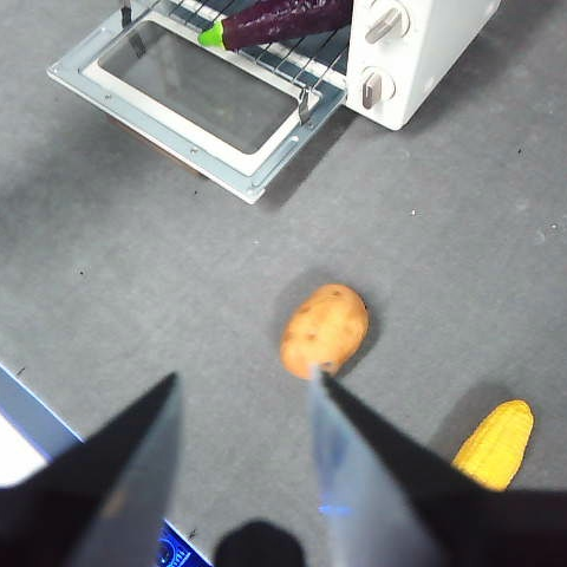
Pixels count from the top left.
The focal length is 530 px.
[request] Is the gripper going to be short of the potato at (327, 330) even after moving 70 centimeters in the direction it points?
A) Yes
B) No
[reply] B)
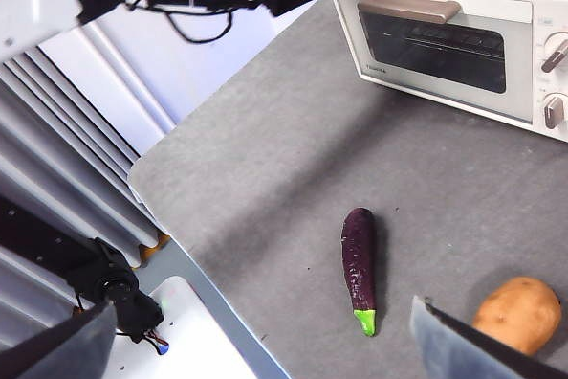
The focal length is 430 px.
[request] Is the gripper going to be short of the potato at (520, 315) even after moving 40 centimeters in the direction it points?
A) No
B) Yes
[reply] A)
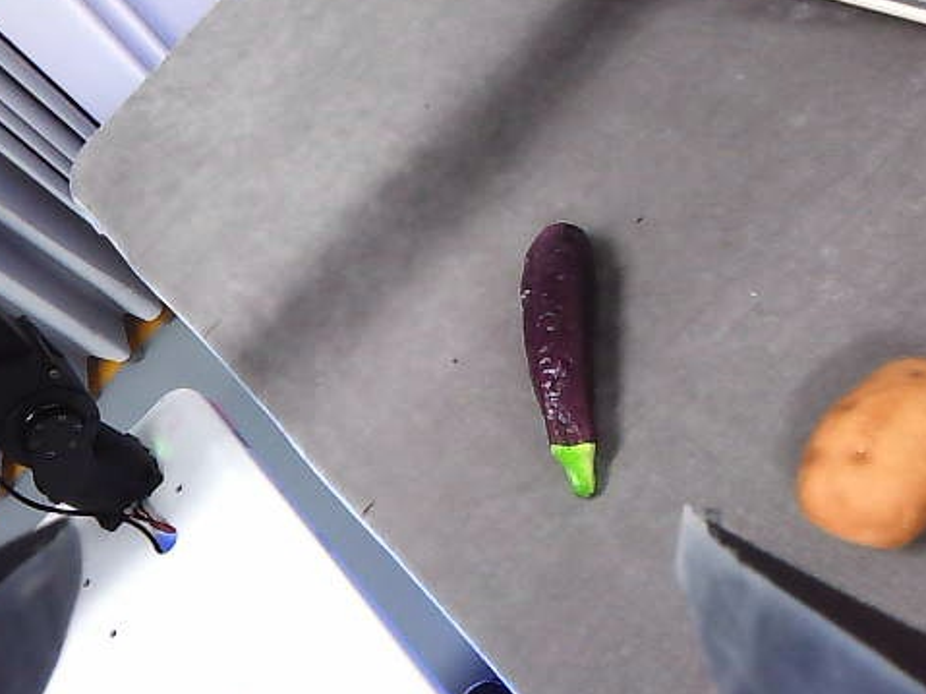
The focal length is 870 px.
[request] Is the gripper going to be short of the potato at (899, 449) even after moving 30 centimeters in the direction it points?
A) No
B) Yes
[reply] A)
